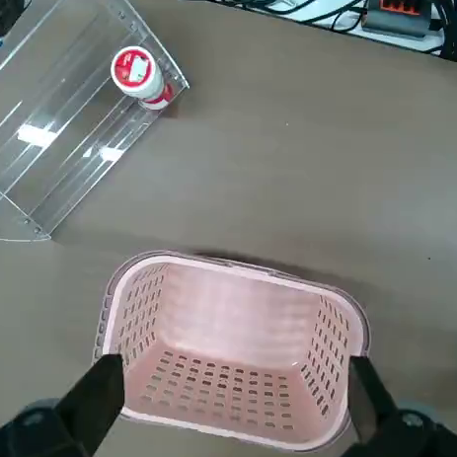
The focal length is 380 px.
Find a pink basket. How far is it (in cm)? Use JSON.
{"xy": [235, 349], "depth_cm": 60.0}
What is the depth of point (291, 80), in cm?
57.1
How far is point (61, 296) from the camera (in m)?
0.596
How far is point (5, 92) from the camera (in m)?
0.558
